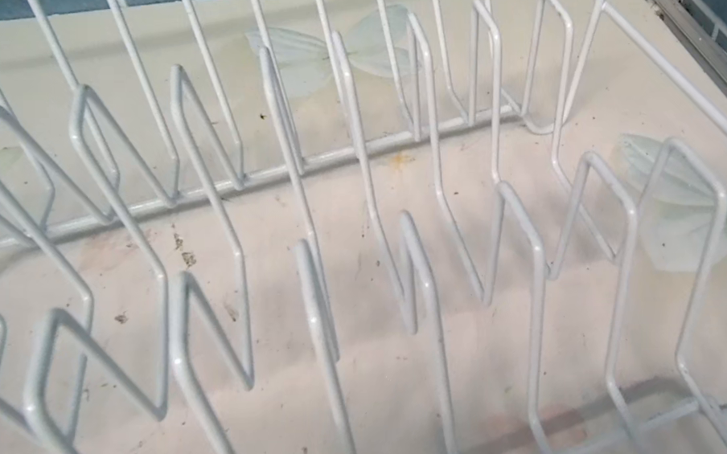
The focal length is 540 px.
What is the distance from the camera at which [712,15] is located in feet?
1.255

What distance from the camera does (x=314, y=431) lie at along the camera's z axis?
19.2 centimetres

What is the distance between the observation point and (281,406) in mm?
200

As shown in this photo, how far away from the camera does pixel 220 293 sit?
237 millimetres

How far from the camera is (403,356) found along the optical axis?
203 mm

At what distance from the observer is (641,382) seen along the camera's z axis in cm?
17.8

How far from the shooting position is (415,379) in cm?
19.6
